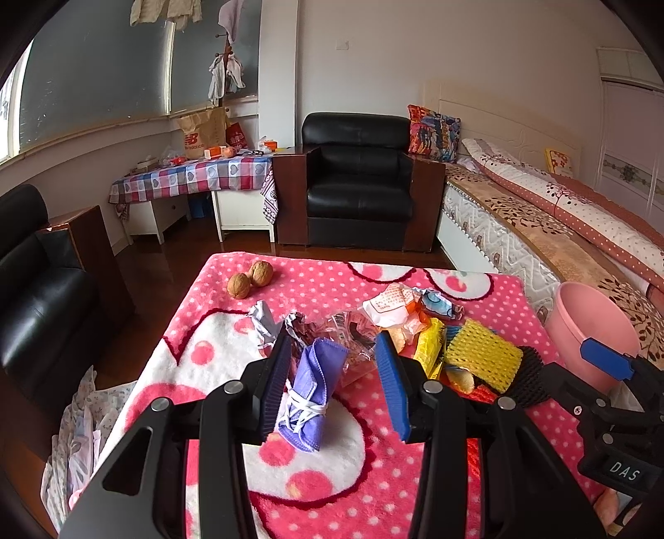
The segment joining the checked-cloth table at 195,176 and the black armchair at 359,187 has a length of 95.7 cm.
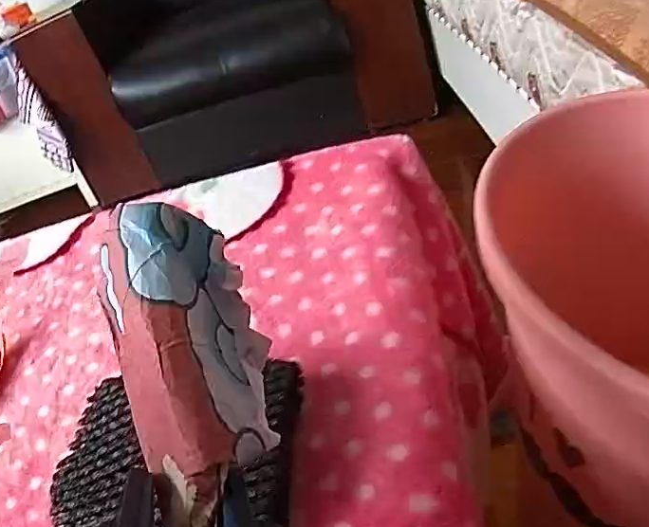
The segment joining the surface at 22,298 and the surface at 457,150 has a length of 109.0 cm.
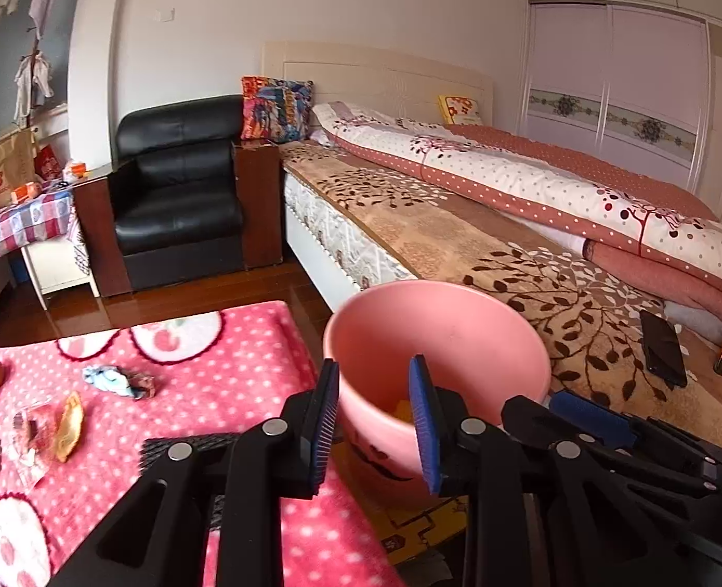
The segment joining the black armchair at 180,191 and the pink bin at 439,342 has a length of 135.8 cm.
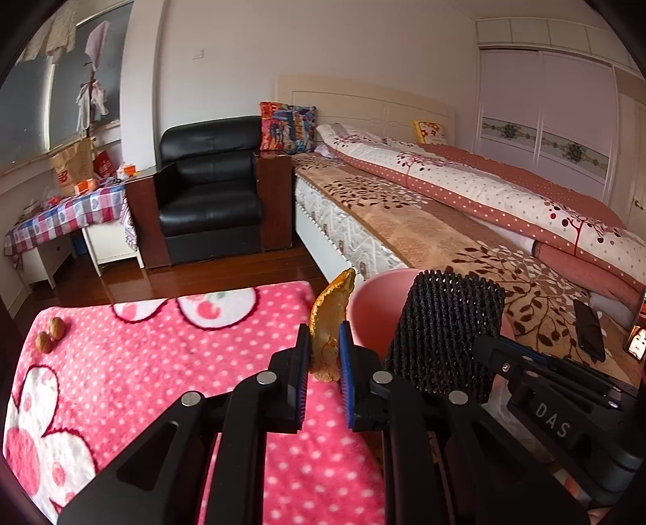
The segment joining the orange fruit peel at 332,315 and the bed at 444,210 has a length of 66.0 cm.
